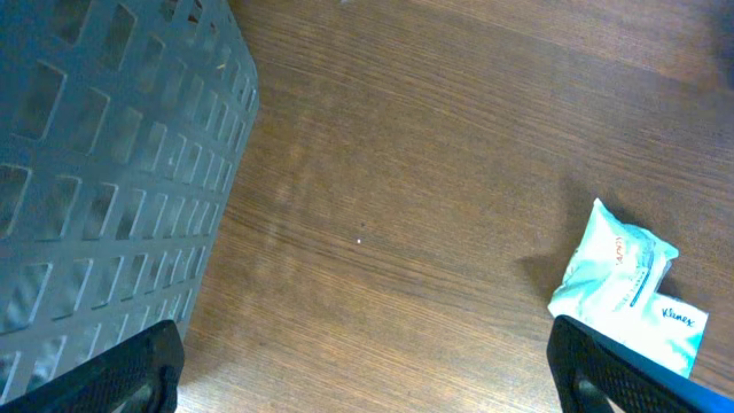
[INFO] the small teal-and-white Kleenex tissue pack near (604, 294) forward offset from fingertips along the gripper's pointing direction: 0.17 meters.
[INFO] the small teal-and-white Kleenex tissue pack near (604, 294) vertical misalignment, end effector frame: 0.12 meters down.
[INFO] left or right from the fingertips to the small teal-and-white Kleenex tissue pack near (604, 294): Right.
